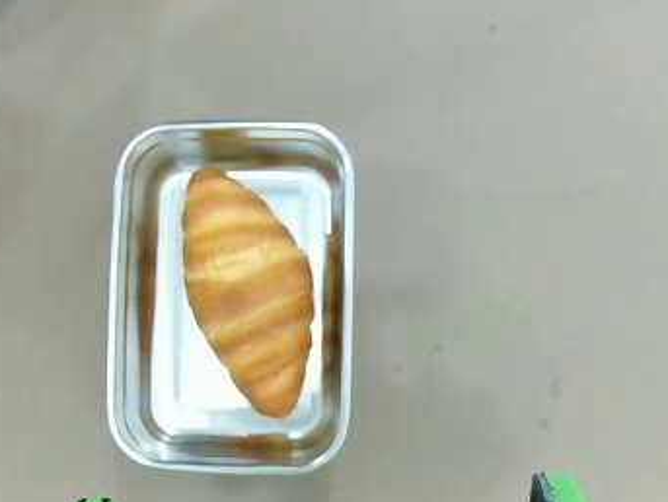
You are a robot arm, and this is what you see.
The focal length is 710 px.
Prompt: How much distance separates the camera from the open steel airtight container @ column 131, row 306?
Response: 37.6 cm

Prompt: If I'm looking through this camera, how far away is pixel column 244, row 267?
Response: 36.7 cm

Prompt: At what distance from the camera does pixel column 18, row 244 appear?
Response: 41.8 cm

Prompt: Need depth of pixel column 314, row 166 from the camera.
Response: 41.7 cm

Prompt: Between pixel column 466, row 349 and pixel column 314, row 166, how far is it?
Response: 14.1 cm

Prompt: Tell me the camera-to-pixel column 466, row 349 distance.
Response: 41.4 cm

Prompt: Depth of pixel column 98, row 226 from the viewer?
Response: 42.0 cm

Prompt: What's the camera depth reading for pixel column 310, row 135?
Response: 38.4 cm

